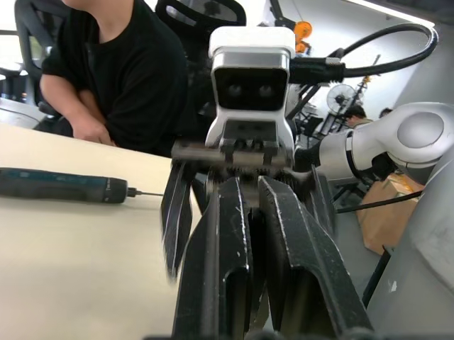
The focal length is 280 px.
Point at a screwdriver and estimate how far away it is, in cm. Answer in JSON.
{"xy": [24, 183], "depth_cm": 36.3}
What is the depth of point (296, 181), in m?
0.176
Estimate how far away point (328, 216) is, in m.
0.136
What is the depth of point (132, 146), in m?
0.849
